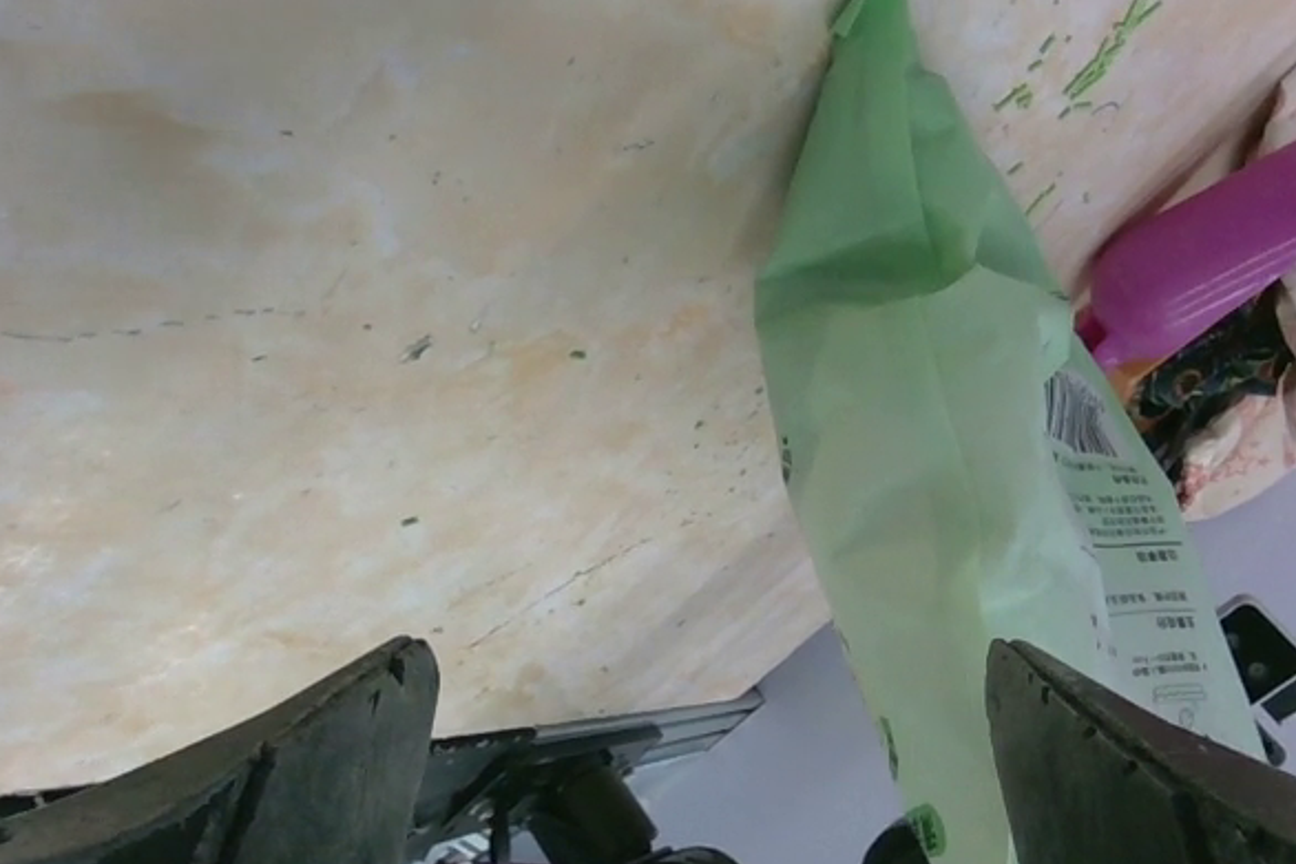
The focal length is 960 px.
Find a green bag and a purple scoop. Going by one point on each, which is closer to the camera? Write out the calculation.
Green bag: pixel (985, 509), depth: about 20.3 cm
Purple scoop: pixel (1195, 257), depth: about 42.1 cm
Comparison: 20.3 < 42.1
Answer: green bag
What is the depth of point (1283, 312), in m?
0.492
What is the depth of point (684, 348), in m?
0.282
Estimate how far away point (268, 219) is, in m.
0.161
